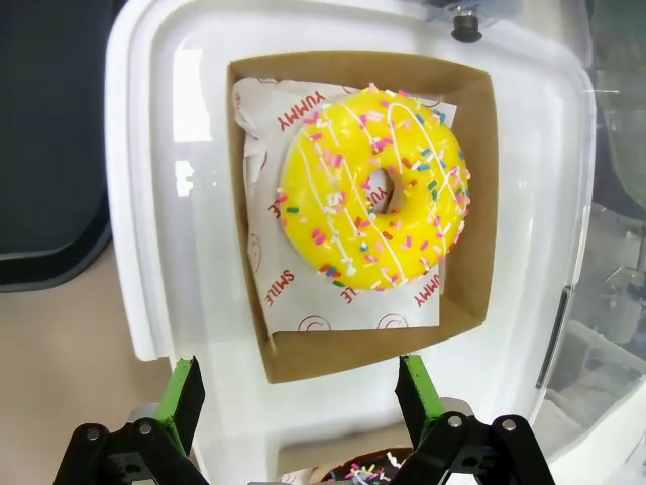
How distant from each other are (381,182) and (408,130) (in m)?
0.032

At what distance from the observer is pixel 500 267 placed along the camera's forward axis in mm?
240

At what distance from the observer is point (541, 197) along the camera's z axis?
9.18 inches

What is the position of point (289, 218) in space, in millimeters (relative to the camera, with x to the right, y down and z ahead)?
(-13, -16, 166)

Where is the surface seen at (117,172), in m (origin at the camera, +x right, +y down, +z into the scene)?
(-0.086, -0.035, 0.141)

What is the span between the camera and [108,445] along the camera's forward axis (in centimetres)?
7.7

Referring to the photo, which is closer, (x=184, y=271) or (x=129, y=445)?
(x=129, y=445)

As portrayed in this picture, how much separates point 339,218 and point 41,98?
0.574ft

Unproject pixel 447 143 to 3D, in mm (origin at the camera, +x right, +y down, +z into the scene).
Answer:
(63, -53, 165)

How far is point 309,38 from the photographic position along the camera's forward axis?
161 mm

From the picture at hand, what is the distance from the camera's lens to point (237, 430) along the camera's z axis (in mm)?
213

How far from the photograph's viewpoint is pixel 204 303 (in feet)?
0.616

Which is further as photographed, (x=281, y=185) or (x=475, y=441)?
(x=281, y=185)

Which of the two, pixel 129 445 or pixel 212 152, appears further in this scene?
pixel 212 152

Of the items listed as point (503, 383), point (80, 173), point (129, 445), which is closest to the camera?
point (129, 445)

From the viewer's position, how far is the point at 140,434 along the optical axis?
0.080 m

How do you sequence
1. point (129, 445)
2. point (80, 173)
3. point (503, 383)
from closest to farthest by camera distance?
1. point (129, 445)
2. point (80, 173)
3. point (503, 383)

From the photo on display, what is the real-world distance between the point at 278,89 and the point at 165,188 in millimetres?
72

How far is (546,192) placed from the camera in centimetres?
23.3

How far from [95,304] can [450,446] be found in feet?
0.607

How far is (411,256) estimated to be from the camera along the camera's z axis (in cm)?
17.0

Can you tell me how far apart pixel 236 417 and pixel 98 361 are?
92 mm

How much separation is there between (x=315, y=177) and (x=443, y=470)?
12.3 cm
